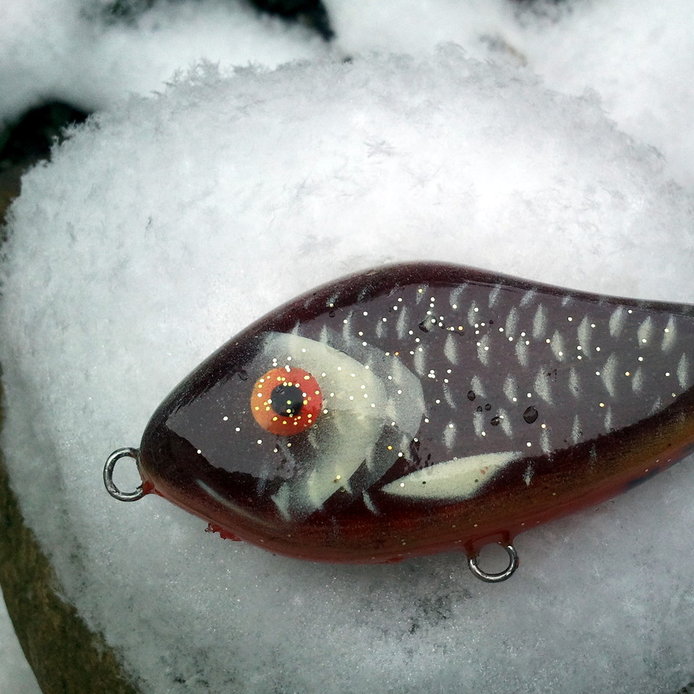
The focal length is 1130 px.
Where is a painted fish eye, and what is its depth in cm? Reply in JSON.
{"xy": [286, 400], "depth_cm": 17.4}
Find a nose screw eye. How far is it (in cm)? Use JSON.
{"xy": [112, 469], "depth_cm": 19.1}
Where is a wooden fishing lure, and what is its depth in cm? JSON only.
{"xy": [443, 413], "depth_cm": 17.8}
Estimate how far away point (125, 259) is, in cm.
20.9
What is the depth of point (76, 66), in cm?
24.8
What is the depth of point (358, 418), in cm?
17.7
